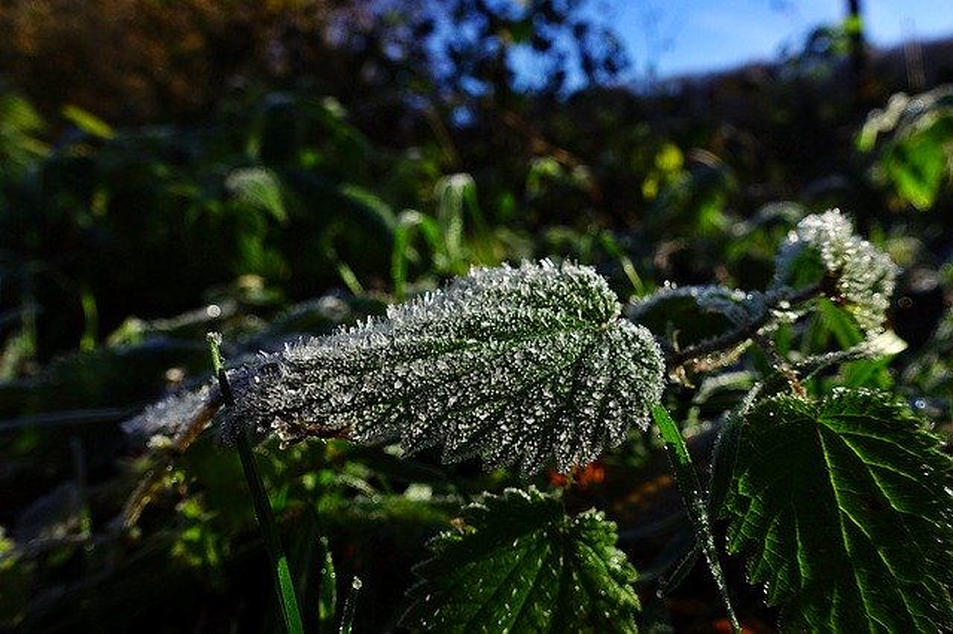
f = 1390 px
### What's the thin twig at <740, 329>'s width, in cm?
0.2 centimetres

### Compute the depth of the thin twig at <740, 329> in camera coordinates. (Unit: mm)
197 millimetres

